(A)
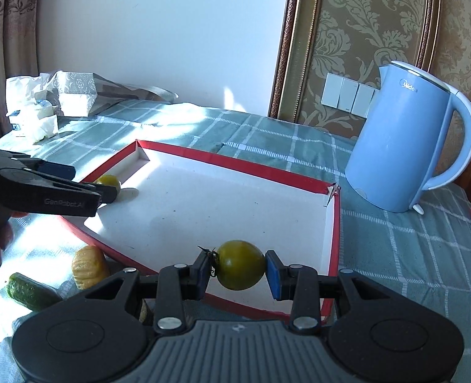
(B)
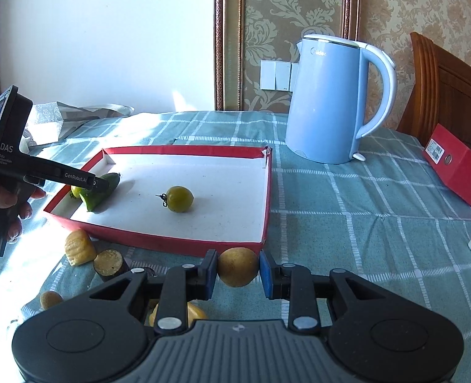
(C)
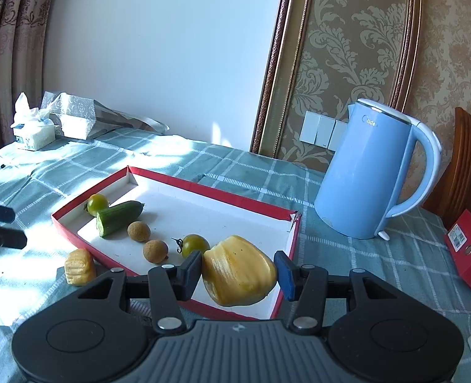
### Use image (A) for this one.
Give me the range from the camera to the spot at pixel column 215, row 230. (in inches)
10.1

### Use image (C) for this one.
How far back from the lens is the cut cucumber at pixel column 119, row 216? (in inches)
11.2

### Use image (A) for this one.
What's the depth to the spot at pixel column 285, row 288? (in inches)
3.6

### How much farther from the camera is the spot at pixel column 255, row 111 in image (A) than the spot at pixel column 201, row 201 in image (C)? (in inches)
11.4

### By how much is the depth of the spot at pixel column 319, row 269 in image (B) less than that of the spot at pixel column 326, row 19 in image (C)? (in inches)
9.0

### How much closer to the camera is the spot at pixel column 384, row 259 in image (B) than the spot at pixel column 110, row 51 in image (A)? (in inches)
17.1

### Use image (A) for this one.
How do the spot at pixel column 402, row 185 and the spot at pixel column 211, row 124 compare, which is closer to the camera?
spot at pixel column 402, row 185

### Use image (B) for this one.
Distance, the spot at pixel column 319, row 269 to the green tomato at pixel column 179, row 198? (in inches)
7.3

